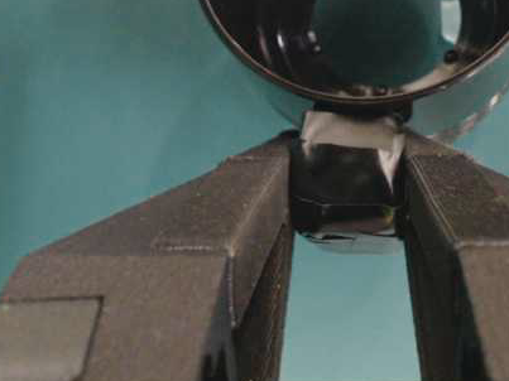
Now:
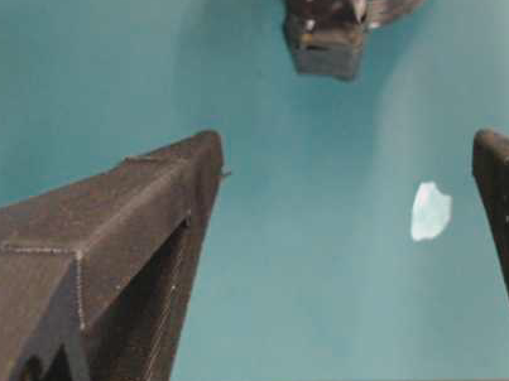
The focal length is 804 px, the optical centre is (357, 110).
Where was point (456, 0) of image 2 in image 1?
out of view
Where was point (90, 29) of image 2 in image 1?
[46, 148]
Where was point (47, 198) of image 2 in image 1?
on the gripper
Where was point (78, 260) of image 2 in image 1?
on the gripper
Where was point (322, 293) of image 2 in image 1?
out of view
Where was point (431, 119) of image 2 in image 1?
hidden
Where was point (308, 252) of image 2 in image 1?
out of view
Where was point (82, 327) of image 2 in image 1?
on the gripper
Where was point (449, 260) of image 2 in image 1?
out of view
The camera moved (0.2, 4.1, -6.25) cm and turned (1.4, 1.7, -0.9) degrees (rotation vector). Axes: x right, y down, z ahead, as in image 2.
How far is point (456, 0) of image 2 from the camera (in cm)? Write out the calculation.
Match in image 1: out of view, so can't triangulate
Depth ≈ 27.2 cm
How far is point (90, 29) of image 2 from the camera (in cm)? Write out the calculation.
Match in image 1: (46, 148)
Lens distortion: small
Without the rotation = (46, 148) rotated by (-1.4, -1.7, 0.9) degrees = (17, 163)
Parallax in y = 163 - 29 = 134 px
Pixels from centre = 163 - 110 = 53 px
Depth = (focal length * move down - pixels from centre * move ahead) / parallax = (804 * 4.1 - 53 * (-6.25)) / 134 = (3296.4 - (-331.25)) / 134 = 3627.65 / 134 = 27.1 cm
